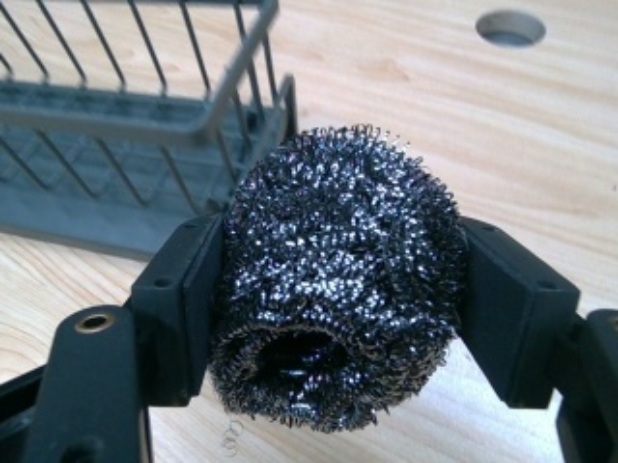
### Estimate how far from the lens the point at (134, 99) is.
0.241 meters or so.

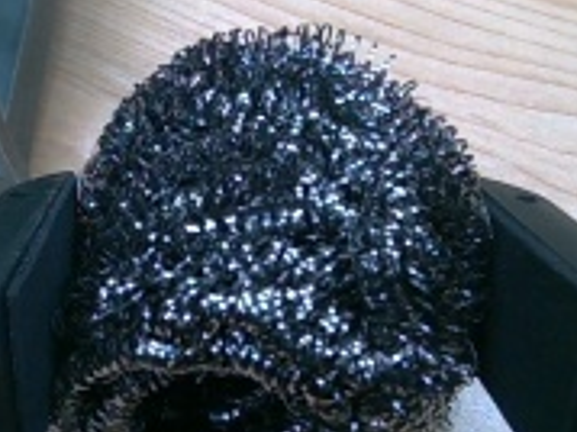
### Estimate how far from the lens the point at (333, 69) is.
0.083 meters or so.

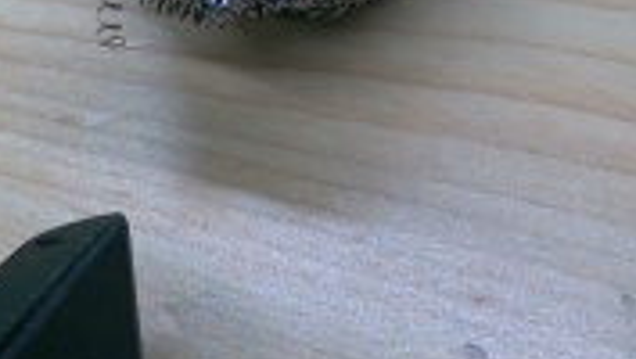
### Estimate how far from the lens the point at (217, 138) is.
0.123 meters or so.

